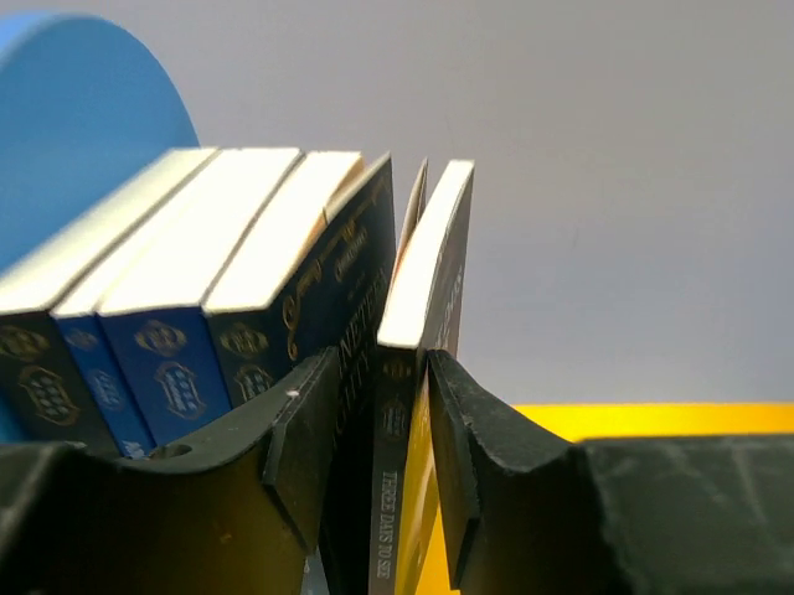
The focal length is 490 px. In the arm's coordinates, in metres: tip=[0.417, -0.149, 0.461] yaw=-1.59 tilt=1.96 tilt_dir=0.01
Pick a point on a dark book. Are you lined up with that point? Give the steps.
Dark book: pixel (428, 260)
Going straight down, the gripper lands at: (381, 357)
Offset right in the picture ≈ 0.013 m
Offset up in the picture ≈ 0.010 m
Picture right, in the arm's axes = (cos(yaw), sin(yaw)) = (cos(-1.59), sin(-1.59)) = (-0.019, -1.000)
Picture up, in the arm's axes = (-sin(yaw), cos(yaw)) = (1.000, -0.019)
Move = offset right * picture right + offset up * picture up = 0.013 * (-0.019, -1.000) + 0.010 * (1.000, -0.019) = (0.010, -0.013) m
New position = tip + move = (0.417, -0.149) + (0.010, -0.013) = (0.427, -0.162) m
Distance to move = sqrt(0.010^2 + (-0.013)^2) = 0.016 m
Lined up (within 0.02 m)? 0.016 < 0.02, so yes
